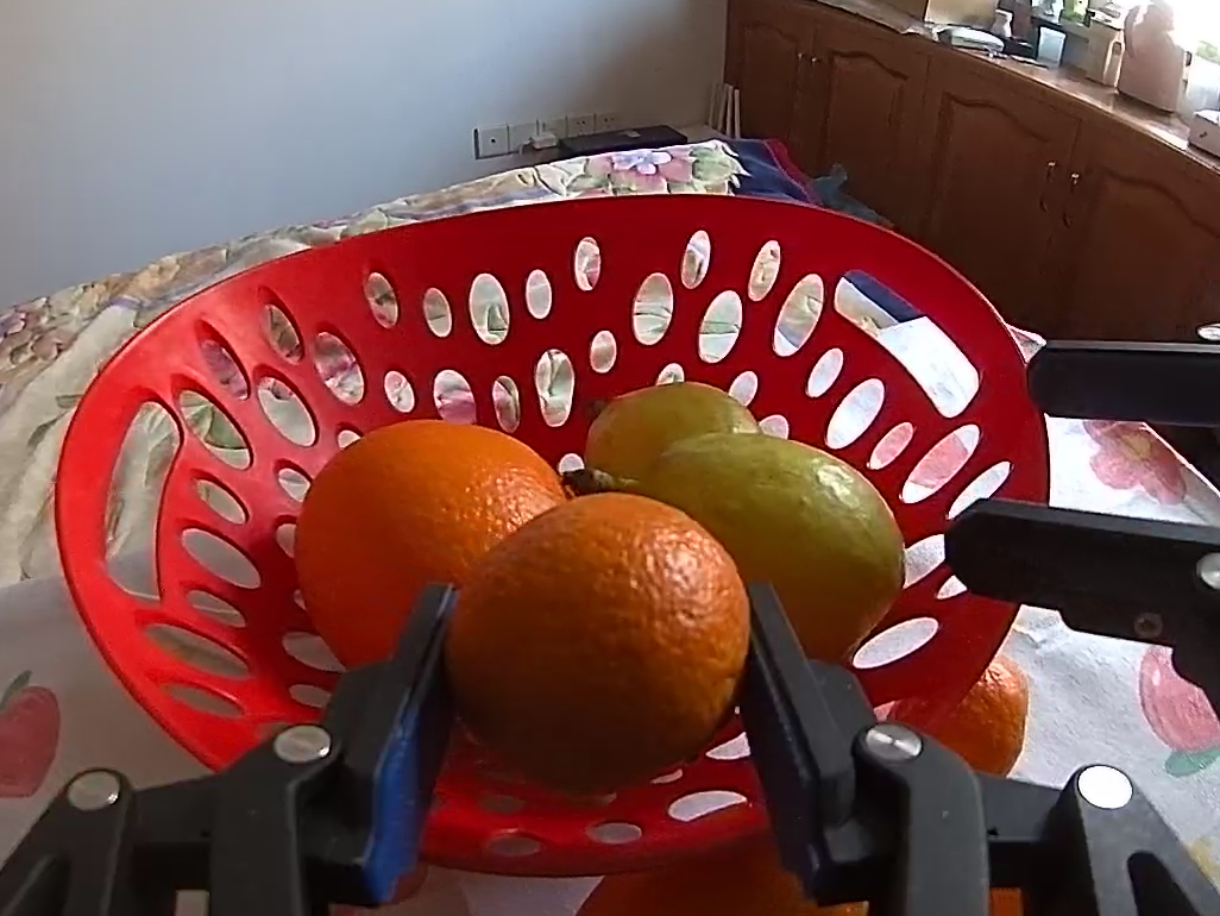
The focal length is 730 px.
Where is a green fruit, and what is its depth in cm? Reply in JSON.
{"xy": [639, 424], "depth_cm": 22.6}
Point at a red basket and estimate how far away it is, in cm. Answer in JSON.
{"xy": [453, 317], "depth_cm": 27.0}
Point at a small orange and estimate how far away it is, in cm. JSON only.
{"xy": [598, 638], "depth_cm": 8.7}
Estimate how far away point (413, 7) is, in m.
1.548
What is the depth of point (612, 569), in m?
0.091
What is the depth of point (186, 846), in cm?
5.9
